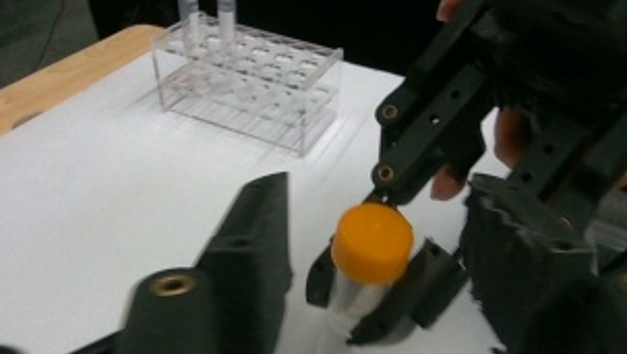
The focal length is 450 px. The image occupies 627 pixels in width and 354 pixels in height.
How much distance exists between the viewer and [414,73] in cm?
15.8

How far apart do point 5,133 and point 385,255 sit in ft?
1.371

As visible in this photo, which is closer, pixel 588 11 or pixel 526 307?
pixel 526 307

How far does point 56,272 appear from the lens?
0.301 m

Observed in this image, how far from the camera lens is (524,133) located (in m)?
0.181

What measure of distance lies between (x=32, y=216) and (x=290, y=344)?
0.216m

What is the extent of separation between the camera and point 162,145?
41.0 centimetres

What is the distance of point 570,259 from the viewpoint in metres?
0.068

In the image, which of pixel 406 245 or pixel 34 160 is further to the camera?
pixel 34 160

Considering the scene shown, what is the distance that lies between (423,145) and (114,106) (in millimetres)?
386

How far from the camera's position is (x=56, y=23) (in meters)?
1.976

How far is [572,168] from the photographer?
12.3cm

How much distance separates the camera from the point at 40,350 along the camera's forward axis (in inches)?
10.19

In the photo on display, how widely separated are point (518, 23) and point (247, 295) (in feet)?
0.389

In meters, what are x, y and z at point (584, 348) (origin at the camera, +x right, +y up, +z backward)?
(0.043, -0.027, -0.067)

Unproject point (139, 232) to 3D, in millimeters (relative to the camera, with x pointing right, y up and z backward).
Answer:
(-125, -41, -331)

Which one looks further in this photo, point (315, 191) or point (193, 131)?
point (193, 131)
